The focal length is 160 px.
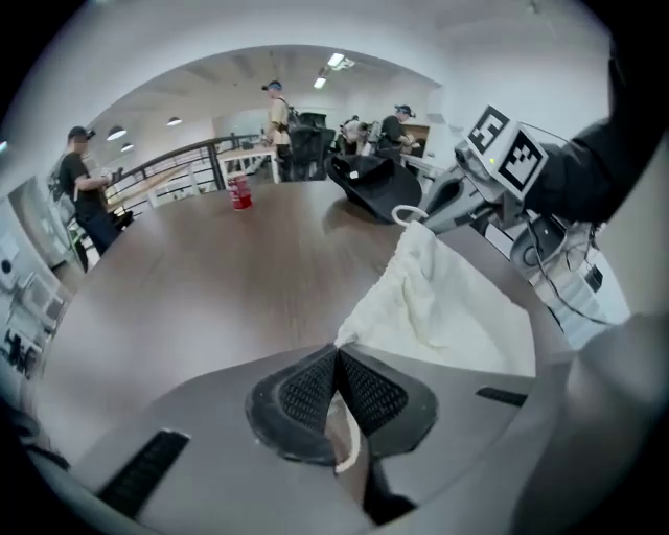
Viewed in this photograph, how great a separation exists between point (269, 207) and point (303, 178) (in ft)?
5.056

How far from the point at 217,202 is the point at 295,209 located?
0.877ft

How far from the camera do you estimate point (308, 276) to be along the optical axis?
0.217m

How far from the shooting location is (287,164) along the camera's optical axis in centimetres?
155.7

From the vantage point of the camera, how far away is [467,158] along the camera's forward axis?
0.136 m

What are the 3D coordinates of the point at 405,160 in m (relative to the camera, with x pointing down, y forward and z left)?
(-1.845, 2.296, -1.197)

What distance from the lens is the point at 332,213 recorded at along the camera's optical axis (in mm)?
356

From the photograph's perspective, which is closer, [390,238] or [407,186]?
[390,238]

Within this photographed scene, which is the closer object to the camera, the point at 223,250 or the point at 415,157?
the point at 223,250

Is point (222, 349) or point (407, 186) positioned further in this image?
point (407, 186)

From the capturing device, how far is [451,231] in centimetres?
36.3

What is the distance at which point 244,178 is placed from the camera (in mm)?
311

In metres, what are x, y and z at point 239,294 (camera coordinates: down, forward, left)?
(0.036, 0.186, 0.125)

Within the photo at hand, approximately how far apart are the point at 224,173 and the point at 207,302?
238.7cm

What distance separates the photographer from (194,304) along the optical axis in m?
0.165

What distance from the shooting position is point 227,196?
1.371 feet

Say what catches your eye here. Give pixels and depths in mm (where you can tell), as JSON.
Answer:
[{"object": "cap", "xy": [376, 183], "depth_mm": 416}, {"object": "bag", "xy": [439, 304]}]

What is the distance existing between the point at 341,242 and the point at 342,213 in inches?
4.63
